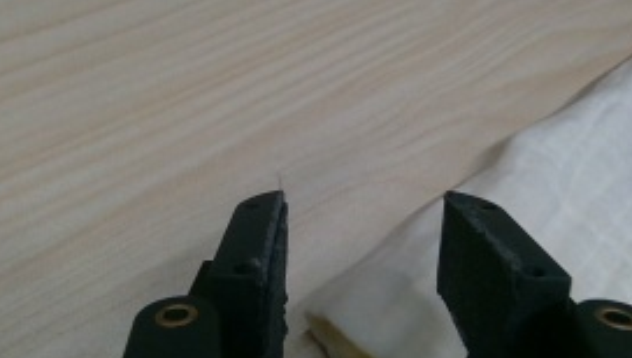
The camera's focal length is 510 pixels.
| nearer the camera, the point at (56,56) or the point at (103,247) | the point at (103,247) |
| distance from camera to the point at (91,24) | 17.5cm |
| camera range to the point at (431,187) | 14.7cm |
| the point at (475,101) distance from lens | 16.7cm |
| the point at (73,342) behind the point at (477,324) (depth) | 3.3cm |
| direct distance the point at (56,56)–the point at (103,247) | 7.3cm |
